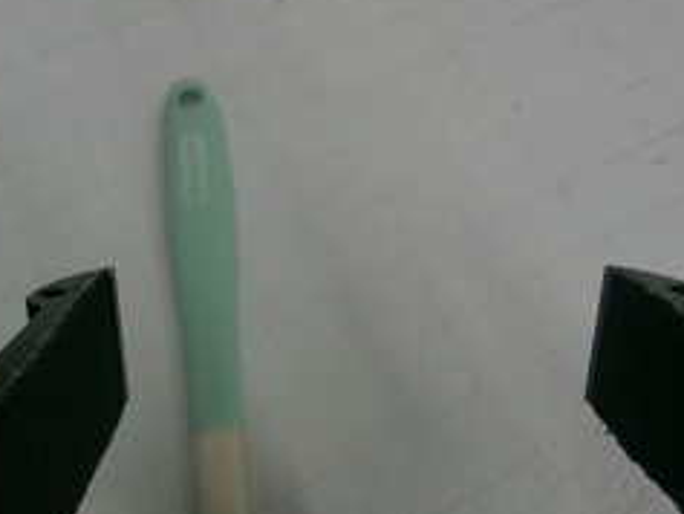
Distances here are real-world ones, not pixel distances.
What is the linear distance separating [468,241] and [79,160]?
0.114 meters

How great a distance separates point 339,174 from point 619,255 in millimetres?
80

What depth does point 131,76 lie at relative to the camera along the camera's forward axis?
0.194 m

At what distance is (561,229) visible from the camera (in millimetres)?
181

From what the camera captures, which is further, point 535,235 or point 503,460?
point 535,235

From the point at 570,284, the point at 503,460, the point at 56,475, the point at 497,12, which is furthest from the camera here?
the point at 497,12

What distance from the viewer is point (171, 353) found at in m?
0.156

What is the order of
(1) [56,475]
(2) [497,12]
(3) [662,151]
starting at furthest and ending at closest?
1. (2) [497,12]
2. (3) [662,151]
3. (1) [56,475]

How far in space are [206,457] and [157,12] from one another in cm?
14.6

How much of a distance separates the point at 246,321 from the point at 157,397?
0.096 feet

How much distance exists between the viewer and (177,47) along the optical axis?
0.658 feet

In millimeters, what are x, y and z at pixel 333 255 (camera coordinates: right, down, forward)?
(-3, 0, 171)

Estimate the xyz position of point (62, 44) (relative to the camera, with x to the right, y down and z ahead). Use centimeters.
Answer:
(-9.1, -6.9, 19.8)

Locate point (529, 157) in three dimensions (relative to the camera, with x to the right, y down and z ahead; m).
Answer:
(0.055, -0.029, 0.191)

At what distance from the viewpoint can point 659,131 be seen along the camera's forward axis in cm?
19.9

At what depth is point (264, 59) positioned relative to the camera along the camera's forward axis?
0.659ft

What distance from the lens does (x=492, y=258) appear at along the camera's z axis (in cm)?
17.5

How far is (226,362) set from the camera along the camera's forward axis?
0.155 m

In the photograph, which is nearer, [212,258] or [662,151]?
[212,258]

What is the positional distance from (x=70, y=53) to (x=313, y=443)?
144mm

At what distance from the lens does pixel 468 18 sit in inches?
8.49

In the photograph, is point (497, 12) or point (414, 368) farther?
point (497, 12)

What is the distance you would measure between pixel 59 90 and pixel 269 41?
0.224ft
